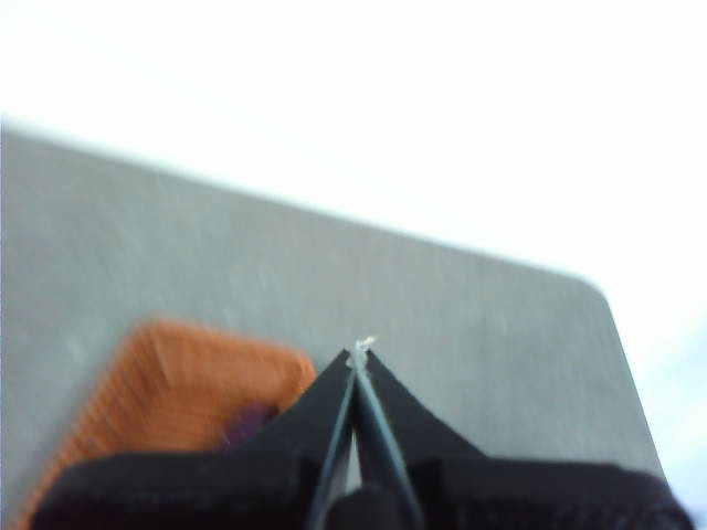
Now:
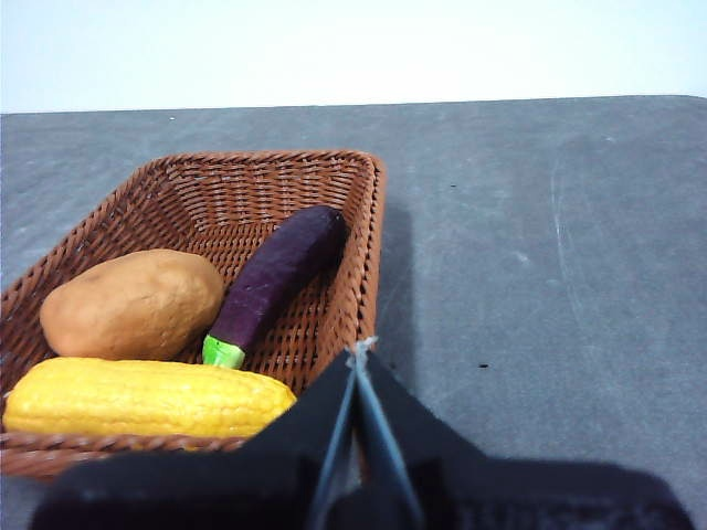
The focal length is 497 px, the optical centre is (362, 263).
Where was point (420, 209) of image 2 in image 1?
hidden
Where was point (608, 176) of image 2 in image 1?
[484, 378]
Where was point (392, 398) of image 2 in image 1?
on the gripper
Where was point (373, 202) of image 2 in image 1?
hidden
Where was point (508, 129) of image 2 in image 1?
[435, 291]
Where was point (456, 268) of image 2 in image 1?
hidden
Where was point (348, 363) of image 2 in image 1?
on the gripper
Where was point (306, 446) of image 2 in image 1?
on the gripper
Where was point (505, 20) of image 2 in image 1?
[460, 194]
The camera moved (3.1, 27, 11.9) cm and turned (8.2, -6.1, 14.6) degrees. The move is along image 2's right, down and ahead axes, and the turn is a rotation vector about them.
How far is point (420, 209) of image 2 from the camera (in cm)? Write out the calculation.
In image 1: hidden, so can't triangulate
Depth by eye ≈ 44.9 cm
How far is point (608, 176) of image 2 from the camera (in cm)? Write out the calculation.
In image 1: (484, 378)
Lens distortion: small
Without the rotation = (484, 378) rotated by (-8.2, 6.1, -14.6) degrees = (585, 416)
Disparity in y = 416 - 176 = 240 px
Pixels from centre = 416 - 263 = 153 px
Depth = (focal length × move down - pixels from centre × move ahead) / disparity = (497 × 27 - 153 × 11.9) / 240 = (13419 - 1820.7) / 240 = 11598.3 / 240 = 48.3 cm
